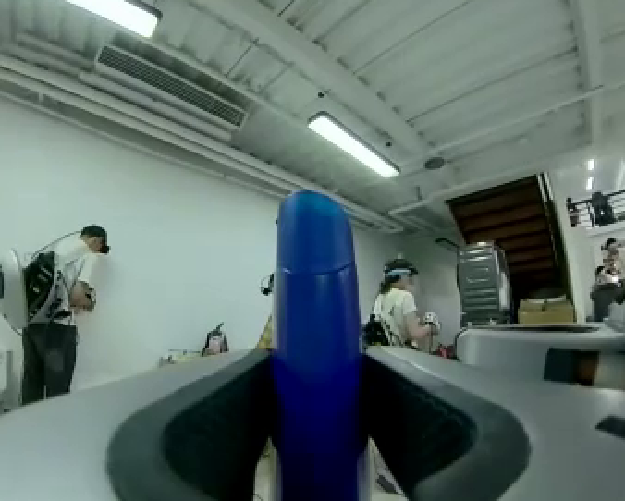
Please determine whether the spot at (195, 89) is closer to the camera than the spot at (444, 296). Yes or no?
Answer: Yes.
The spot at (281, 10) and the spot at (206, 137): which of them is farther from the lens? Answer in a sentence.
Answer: The spot at (206, 137) is farther.
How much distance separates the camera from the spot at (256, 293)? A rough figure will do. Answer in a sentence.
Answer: I'd say 10 feet.
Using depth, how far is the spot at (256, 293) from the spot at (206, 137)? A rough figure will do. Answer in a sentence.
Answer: They're about 5 feet apart.
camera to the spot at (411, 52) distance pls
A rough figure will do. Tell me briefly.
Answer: 5 feet.
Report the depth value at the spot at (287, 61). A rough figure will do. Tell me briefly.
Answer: Estimated at 6 feet.
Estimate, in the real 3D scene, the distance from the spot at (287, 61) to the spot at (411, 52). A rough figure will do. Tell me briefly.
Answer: Best guess: 3 feet.
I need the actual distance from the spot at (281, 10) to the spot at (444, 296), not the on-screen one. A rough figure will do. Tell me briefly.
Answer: Looks like 16 feet.
